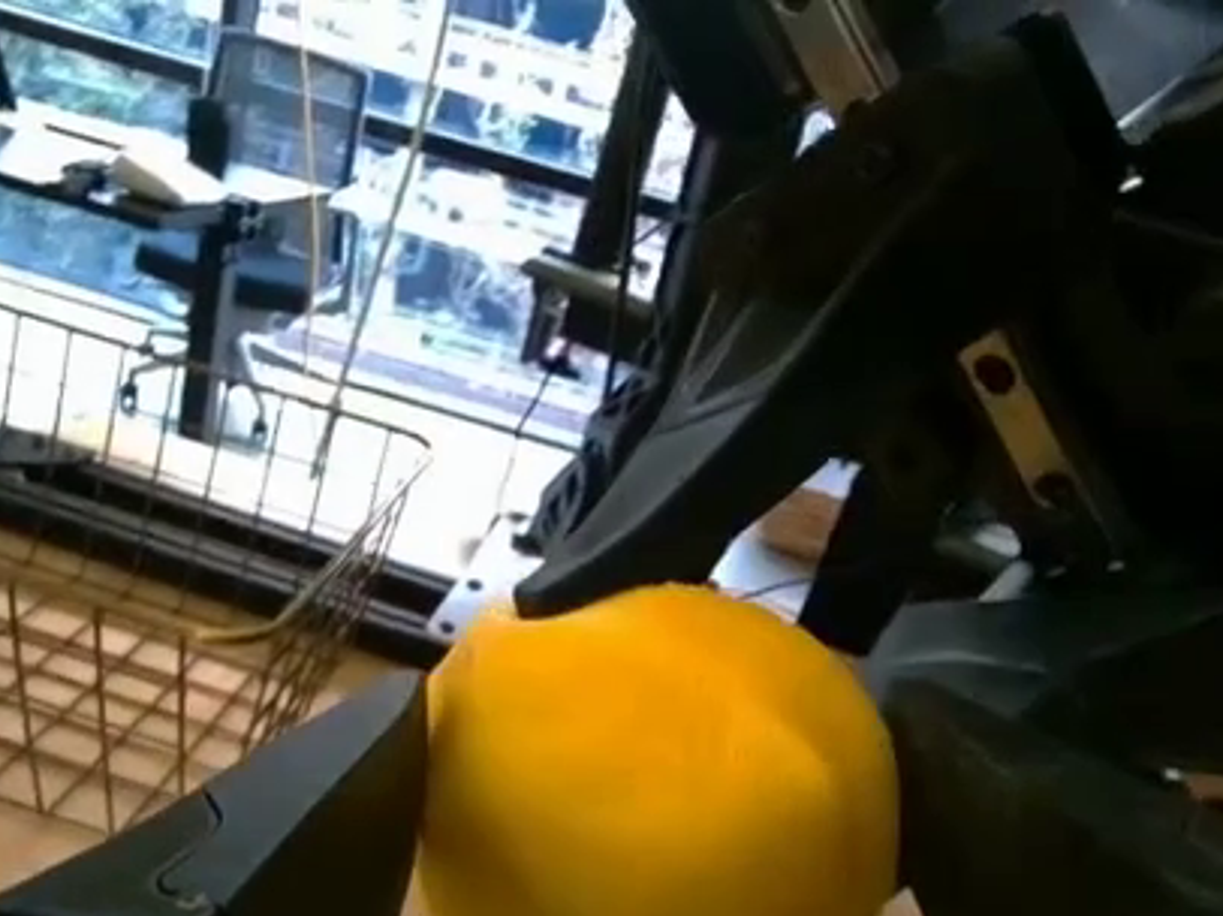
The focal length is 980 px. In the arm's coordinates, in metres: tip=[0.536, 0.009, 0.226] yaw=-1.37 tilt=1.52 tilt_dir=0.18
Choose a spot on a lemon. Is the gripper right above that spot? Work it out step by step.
Lemon: at (664, 790)
Where the gripper would land: (638, 724)
Error right in the image: about -0.001 m
Error up in the image: about -0.019 m
Image right, in the arm's axes = (cos(yaw), sin(yaw)) = (cos(-1.37), sin(-1.37)) = (0.199, -0.980)
Image up, in the arm's axes = (-sin(yaw), cos(yaw)) = (0.980, 0.199)
Move = error right * image right + error up * image up = -0.001 * (0.199, -0.980) + (-0.019) * (0.980, 0.199) = (-0.019, -0.003) m
Target = tip + move = (0.536, 0.009) + (-0.019, -0.003) = (0.517, 0.006) m
Length of the move = sqrt((-0.019)^2 + (-0.003)^2) = 0.019 m
Lined up (within 0.02 m)? 0.019 < 0.02, so yes
